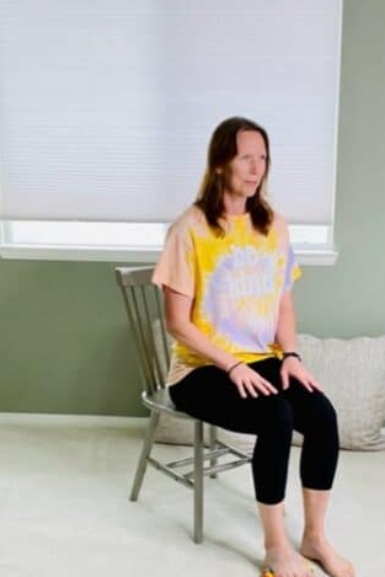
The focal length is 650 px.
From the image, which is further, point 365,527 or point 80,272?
point 80,272

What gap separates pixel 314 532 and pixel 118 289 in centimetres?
131

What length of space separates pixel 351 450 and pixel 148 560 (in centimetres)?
105

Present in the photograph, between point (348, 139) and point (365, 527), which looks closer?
point (365, 527)

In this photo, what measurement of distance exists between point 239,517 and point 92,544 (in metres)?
0.48

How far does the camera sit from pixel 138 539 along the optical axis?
6.64 feet

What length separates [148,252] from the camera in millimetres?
2723

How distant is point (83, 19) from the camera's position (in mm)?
2573

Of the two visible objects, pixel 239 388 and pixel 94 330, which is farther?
pixel 94 330

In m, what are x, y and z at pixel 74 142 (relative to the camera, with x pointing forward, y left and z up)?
(2.67, 0.49, 0.60)

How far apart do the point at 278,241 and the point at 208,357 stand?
0.44 metres

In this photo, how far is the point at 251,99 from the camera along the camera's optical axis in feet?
8.46

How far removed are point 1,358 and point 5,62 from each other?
1.26 m

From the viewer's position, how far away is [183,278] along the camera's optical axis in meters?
1.93

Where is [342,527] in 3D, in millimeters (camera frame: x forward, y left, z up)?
(2090, -479, -762)

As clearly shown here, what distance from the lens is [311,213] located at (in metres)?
2.65

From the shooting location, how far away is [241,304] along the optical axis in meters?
1.97

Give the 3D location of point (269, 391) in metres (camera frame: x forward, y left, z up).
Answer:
(1.85, -0.22, -0.29)

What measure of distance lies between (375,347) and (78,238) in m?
1.32

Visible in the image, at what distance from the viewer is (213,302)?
1.96m

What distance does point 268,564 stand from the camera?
71.4 inches
